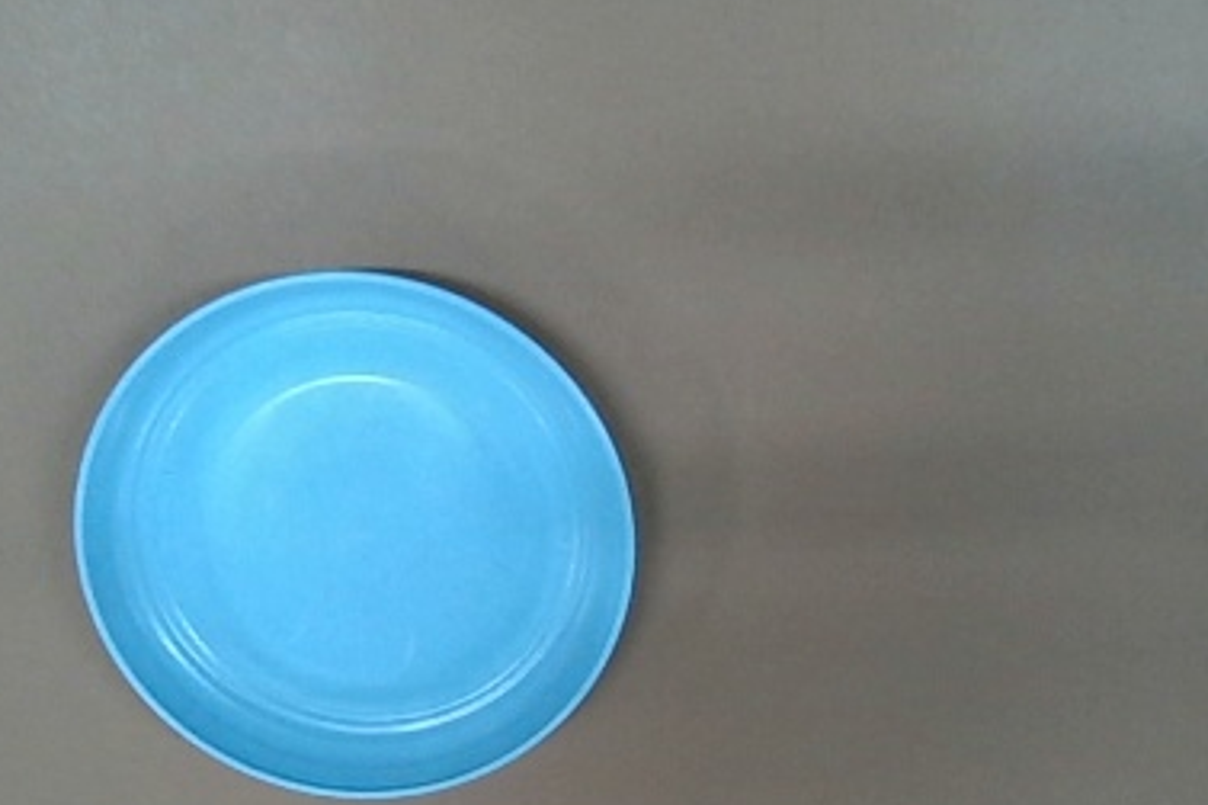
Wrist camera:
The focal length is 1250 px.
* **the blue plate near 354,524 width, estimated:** 198 millimeters
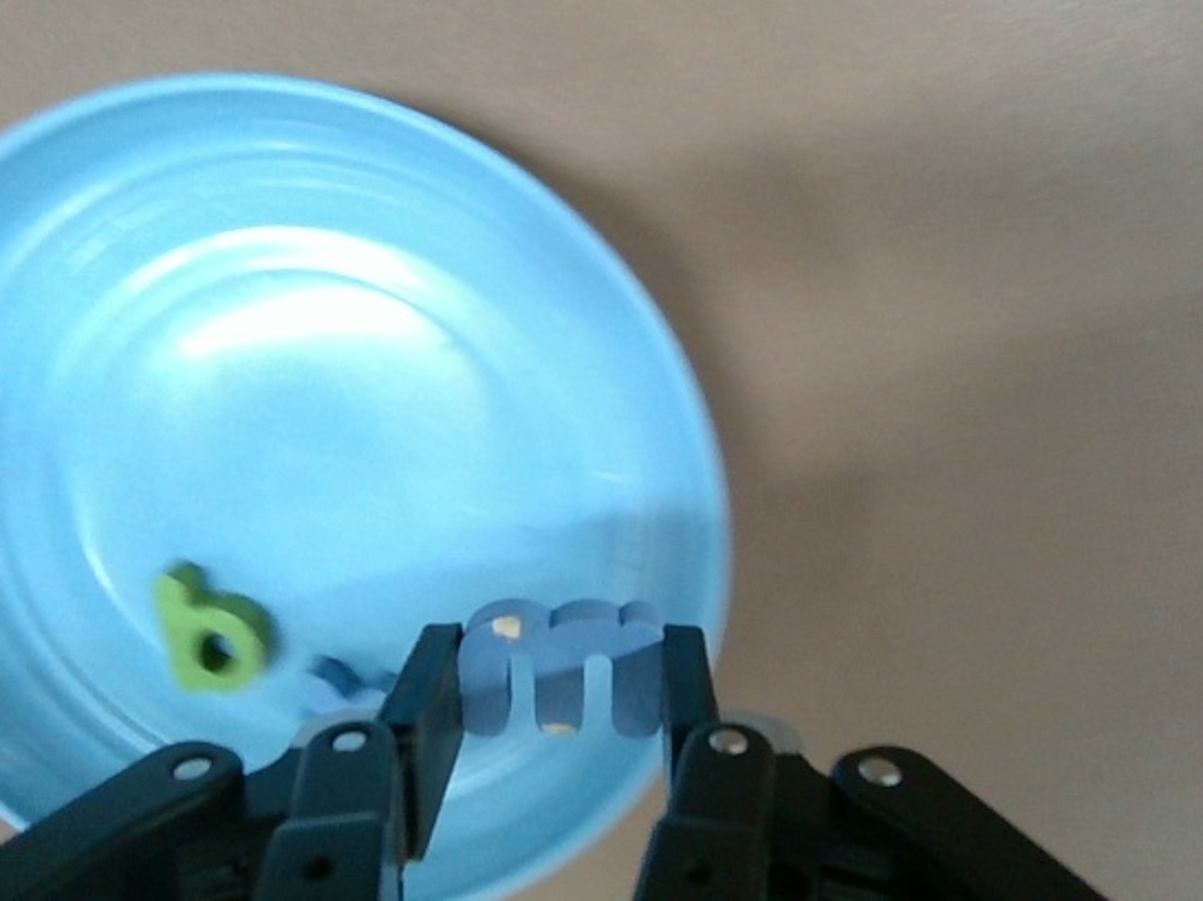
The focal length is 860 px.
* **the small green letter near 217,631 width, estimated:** 24 millimeters
